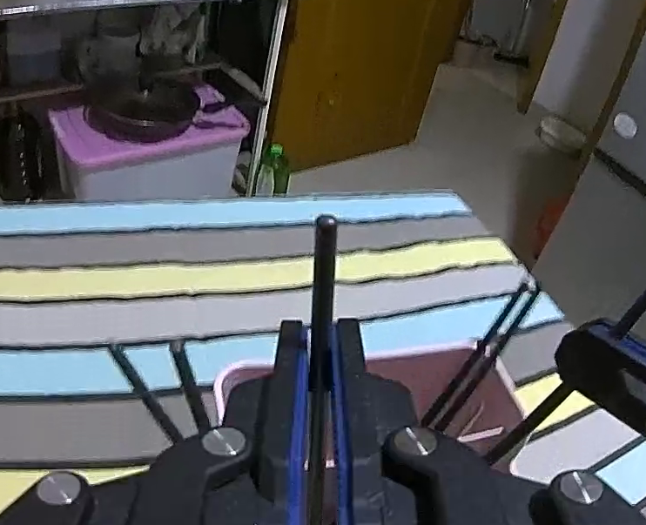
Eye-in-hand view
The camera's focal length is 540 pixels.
Point (505, 381) lies at roughly 0.9 ft from the camera.
Point (452, 163) lies at roughly 7.4 ft from the camera.
Point (568, 187) lies at roughly 7.7 ft from the camera.
Point (569, 158) lies at roughly 8.6 ft from the camera.
Point (202, 188) lies at roughly 4.9 ft from the camera.
Point (55, 17) lies at roughly 4.0 ft from the camera.
Measured from the camera, point (323, 30) is 5.1 ft away.
The real-world distance between point (505, 381) and point (452, 163) is approximately 6.9 ft.
